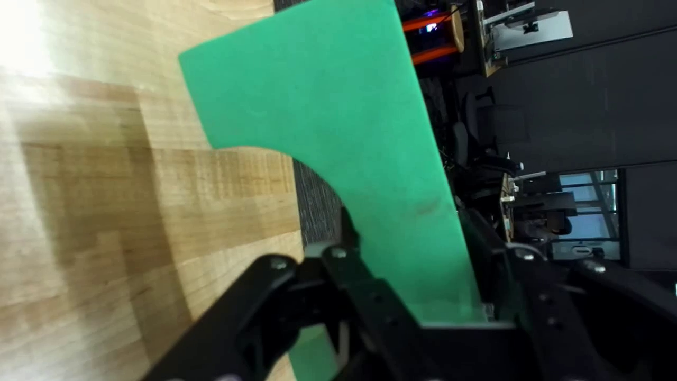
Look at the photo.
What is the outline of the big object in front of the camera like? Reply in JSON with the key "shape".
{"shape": "block with a curved cutout"}

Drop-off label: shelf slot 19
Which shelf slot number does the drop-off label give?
The label gives shelf slot 19.

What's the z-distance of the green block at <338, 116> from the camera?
136 millimeters

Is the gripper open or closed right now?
Closed around an object

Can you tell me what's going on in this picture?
A black gripper is holding a green block with a curved cutout above a wooden surface, with a dark room and a window in the background.

